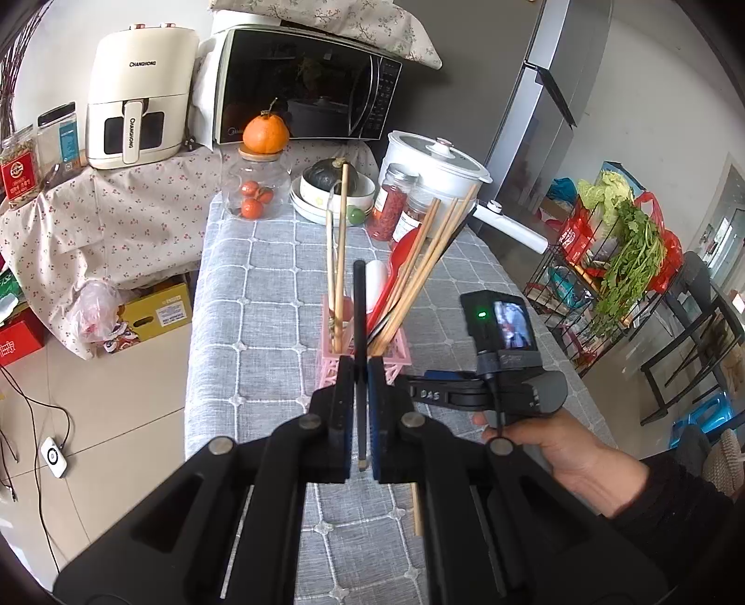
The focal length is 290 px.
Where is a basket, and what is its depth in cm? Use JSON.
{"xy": [396, 356], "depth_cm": 25.5}
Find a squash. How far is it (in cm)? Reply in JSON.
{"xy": [265, 135], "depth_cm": 39.7}
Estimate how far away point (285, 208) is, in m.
0.548
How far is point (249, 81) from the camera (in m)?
0.396
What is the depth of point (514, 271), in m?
1.284
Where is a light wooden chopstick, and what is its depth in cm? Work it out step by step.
Pixel: (409, 263)
Edge pixels: (387, 312), (439, 199)
Span in the image = √((439 - 387)² + (312 - 199)²) = 124 px
Actual span ≈ 12.1 cm
Distance = focal length · actual span / span in the image = 290 · 12.1 / 124 = 28.3 cm
